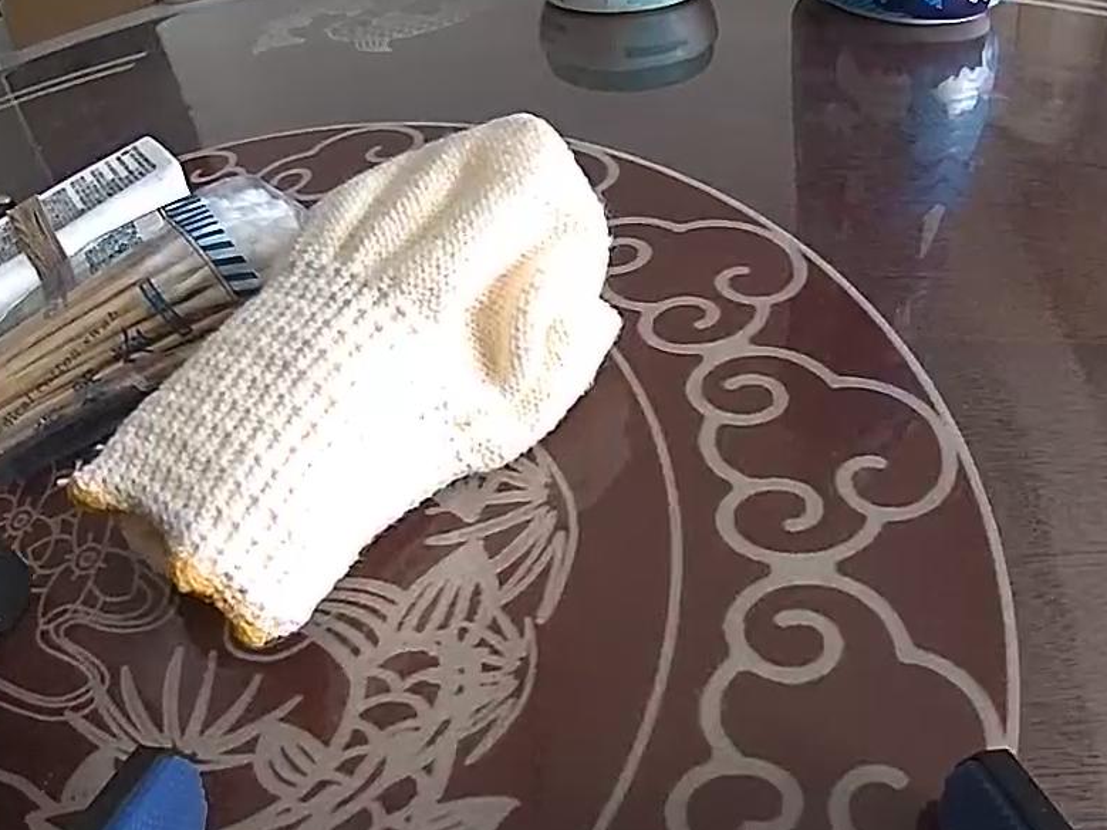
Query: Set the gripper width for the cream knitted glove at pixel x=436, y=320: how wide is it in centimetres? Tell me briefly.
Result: The real-world width of the cream knitted glove at pixel x=436, y=320 is close to 5.1 centimetres.
